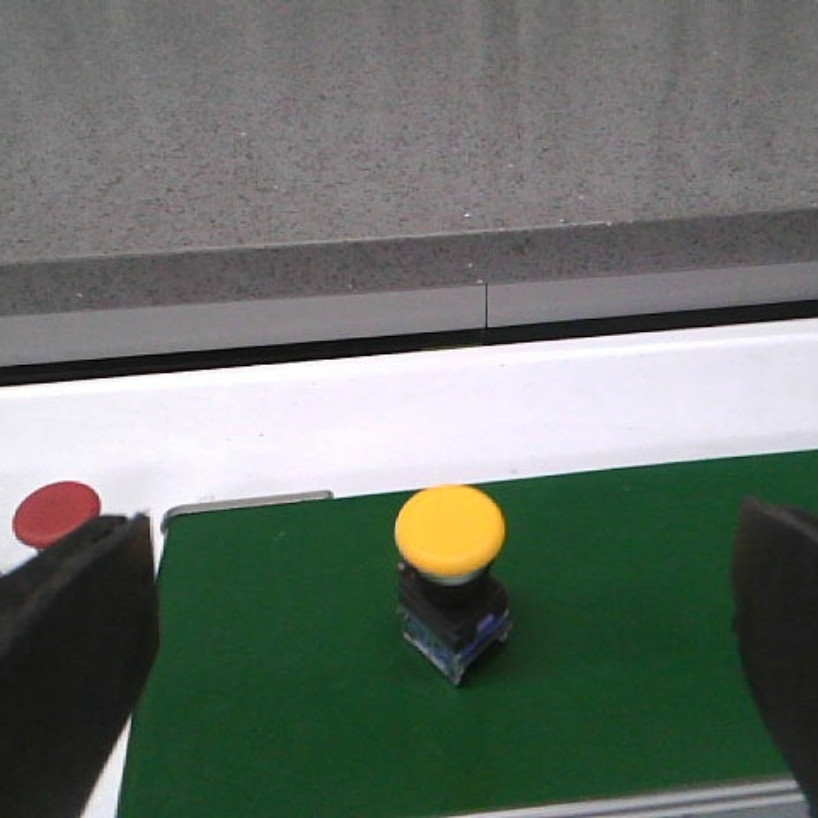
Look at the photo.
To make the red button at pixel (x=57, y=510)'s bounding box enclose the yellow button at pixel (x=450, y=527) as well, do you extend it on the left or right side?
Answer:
right
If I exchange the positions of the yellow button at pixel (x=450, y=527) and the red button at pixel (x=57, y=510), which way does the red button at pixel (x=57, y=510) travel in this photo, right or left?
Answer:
right
